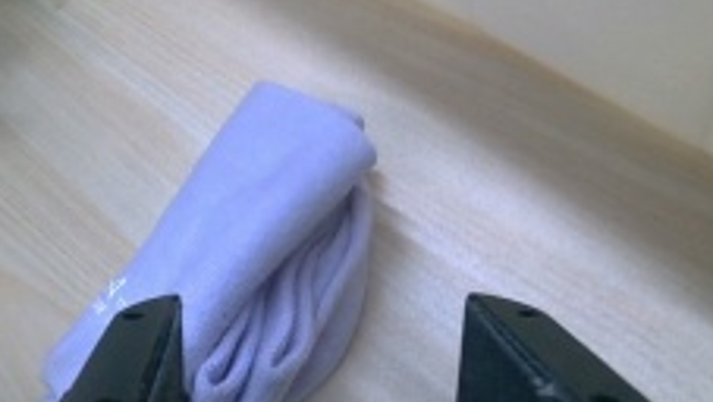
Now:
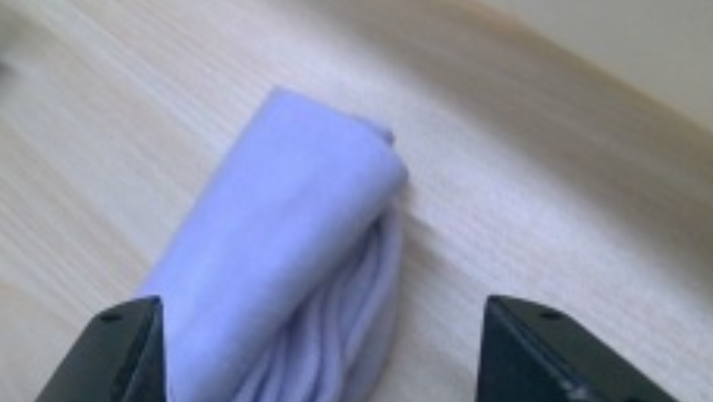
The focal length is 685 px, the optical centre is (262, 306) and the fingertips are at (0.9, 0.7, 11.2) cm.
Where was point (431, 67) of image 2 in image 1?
[401, 71]
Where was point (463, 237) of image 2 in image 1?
[428, 220]
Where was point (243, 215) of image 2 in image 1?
[224, 194]
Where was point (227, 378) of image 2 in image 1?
[208, 332]
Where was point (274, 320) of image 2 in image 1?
[253, 280]
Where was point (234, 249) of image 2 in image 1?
[215, 222]
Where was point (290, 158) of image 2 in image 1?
[269, 141]
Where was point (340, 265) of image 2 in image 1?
[315, 236]
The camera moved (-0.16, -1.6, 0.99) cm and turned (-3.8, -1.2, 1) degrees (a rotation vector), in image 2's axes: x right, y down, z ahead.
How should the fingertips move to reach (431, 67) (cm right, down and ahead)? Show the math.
Same point in image 1: (401, 71)
Lens distortion: small
Corrected for the turn = (401, 71) rotated by (3.8, 1.2, -1) degrees = (415, 15)
Parallax in y = 15 - 67 = -52 px
Pixels from centre = 15 - 306 = -291 px
Depth = (focal length · move down - pixels from centre · move ahead) / parallax = (685 · (-1.6) - (-291) · 0.99) / (-52) = (-1096 - (-288.09)) / (-52) = -807.91 / (-52) = 15.5 cm
Right of the camera = (x - centre x) · depth / focal length = (431 - 262) · 15.5 / 685 = 3.8 cm
Down from the camera = (y - centre y) · depth / focal length = (67 - 306) · 15.5 / 685 = -5.4 cm
Offset = (right, down, depth) - fingertips = (3.8, -5.4, 15.5) - (0.9, 0.7, 11.2) = (2.9, -6.1, 4.3) cm
Is that point where the fingertips would close? no
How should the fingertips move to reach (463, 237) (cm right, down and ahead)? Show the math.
Same point in image 1: (428, 220)
Lens distortion: small
Corrected for the turn = (428, 220) rotated by (3.8, 1.2, -1) degrees = (443, 170)
Parallax in y = 170 - 237 = -67 px
Pixels from centre = 170 - 306 = -136 px
Depth = (focal length · move down - pixels from centre · move ahead) / parallax = (685 · (-1.6) - (-136) · 0.99) / (-67) = (-1096 - (-134.64)) / (-67) = -961.36 / (-67) = 14.3 cm
Right of the camera = (x - centre x) · depth / focal length = (463 - 262) · 14.3 / 685 = 4.2 cm
Down from the camera = (y - centre y) · depth / focal length = (237 - 306) · 14.3 / 685 = -1.4 cm
Offset = (right, down, depth) - fingertips = (4.2, -1.4, 14.3) - (0.9, 0.7, 11.2) = (3.3, -2.1, 3.1) cm
Is that point where the fingertips would close? no
